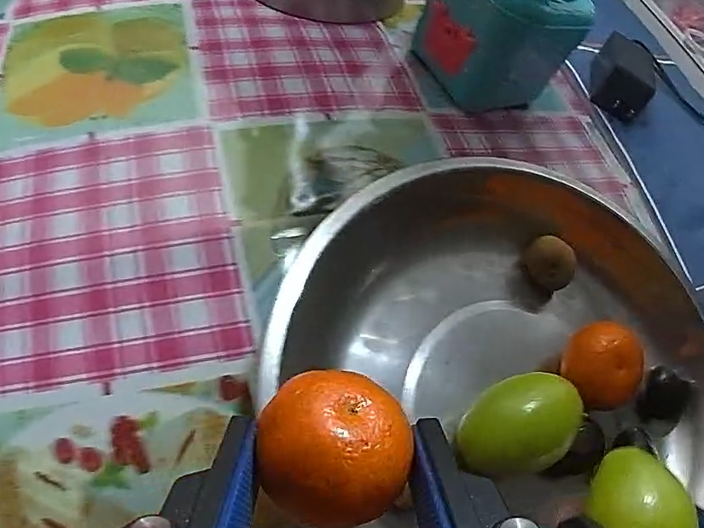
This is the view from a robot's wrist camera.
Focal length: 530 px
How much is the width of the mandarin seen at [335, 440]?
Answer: approximately 0.032 m
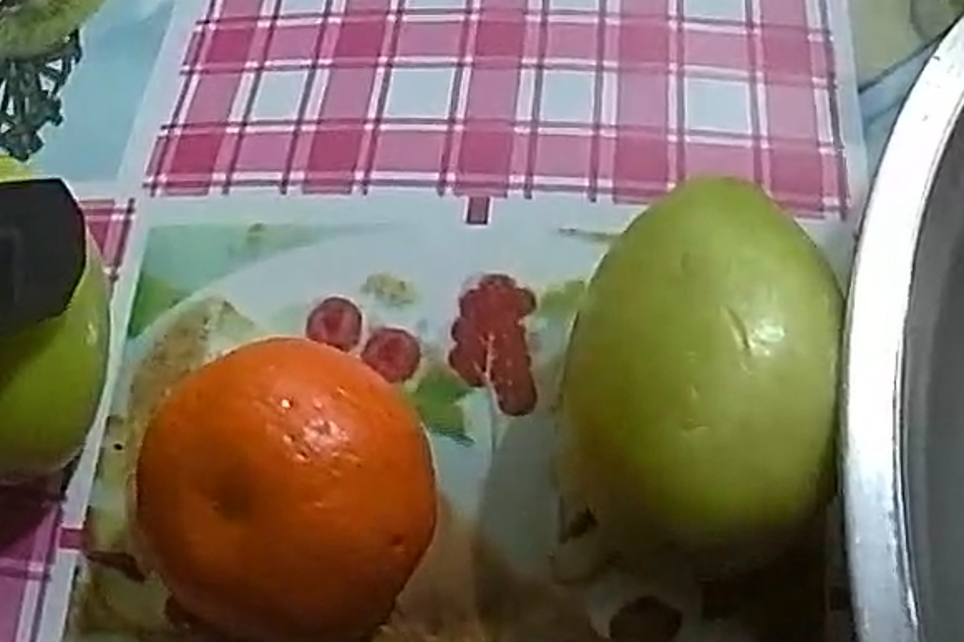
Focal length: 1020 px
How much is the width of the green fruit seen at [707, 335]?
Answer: approximately 0.033 m
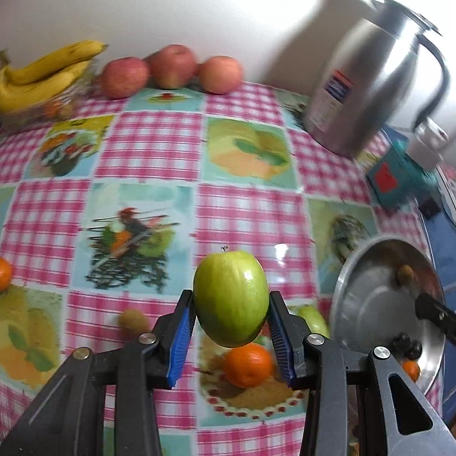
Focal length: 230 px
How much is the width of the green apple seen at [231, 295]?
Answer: approximately 0.035 m
